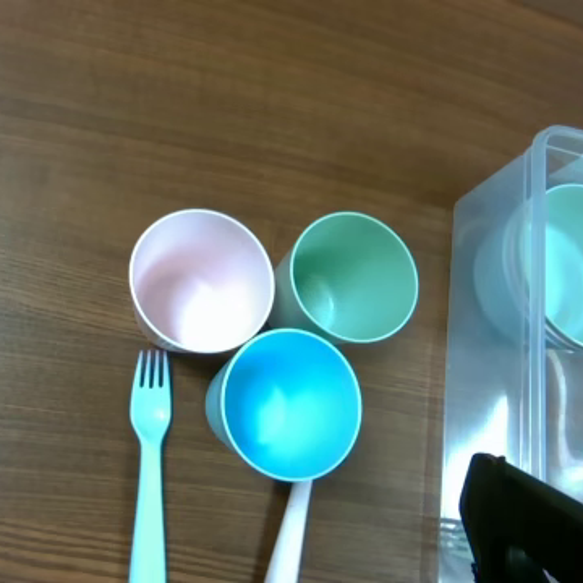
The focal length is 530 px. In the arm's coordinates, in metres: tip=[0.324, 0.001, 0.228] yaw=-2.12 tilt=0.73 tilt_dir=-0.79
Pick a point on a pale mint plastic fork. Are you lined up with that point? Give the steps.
Pale mint plastic fork: at (153, 395)
Where the gripper would land if lowered straight down: (127, 441)
Error right in the image ≈ 0.014 m
Error up in the image ≈ 0.029 m
Image right, in the arm's axes = (cos(yaw), sin(yaw)) = (cos(-2.12), sin(-2.12)) = (-0.522, -0.853)
Image up, in the arm's axes = (-sin(yaw), cos(yaw)) = (0.853, -0.522)
Move = error right × image right + error up × image up = 0.014 × (-0.522, -0.853) + 0.029 × (0.853, -0.522) = (0.017, -0.027) m
Goal = tip + move = (0.324, 0.001) + (0.017, -0.027) = (0.341, -0.026) m
Length of the move = √(0.017² + (-0.027)²) = 0.032 m
Lined up (within 0.02 m)? 0.032 ≥ 0.02, so no
